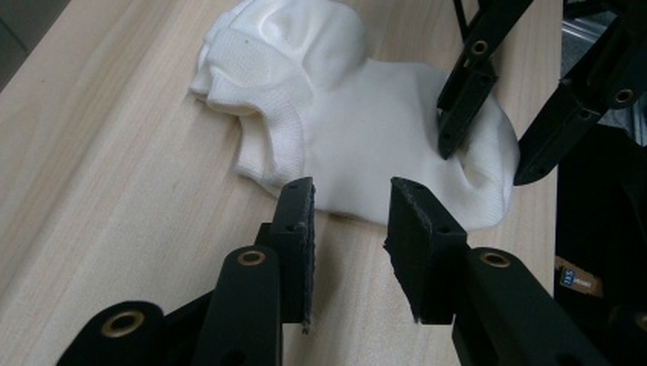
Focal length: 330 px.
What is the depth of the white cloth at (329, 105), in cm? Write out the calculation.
Actual size: about 14.3 cm
Opposite edges: (198, 64), (515, 165)
Size in the image = sqrt((515 - 198)^2 + (165 - 64)^2) = 333 px
Distance from the camera = focal length * actual size / size in the image = 330 * 14.3 / 333 = 14.2 cm
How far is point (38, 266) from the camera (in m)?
0.119
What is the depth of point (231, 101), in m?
0.130
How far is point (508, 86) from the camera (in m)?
0.183
